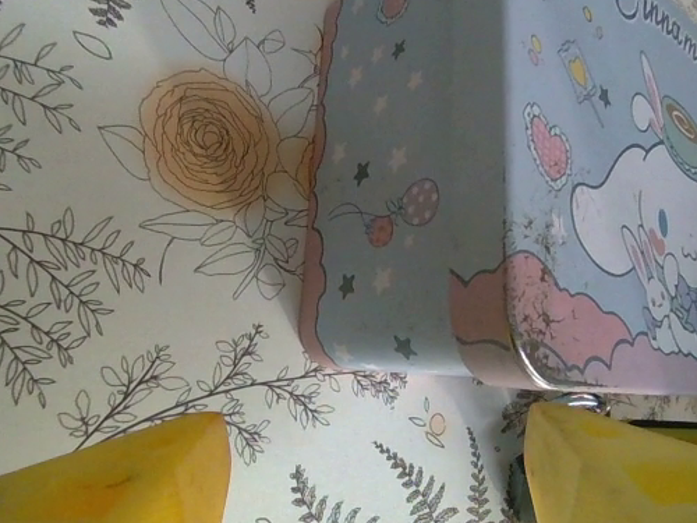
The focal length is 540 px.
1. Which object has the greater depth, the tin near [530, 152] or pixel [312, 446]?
pixel [312, 446]
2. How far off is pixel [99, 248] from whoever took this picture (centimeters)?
approximately 12.7cm
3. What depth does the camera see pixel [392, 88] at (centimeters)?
approximately 14.0cm
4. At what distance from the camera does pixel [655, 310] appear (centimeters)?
approximately 13.5cm
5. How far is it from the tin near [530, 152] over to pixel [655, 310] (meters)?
approximately 0.059m
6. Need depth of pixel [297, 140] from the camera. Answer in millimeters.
approximately 165mm
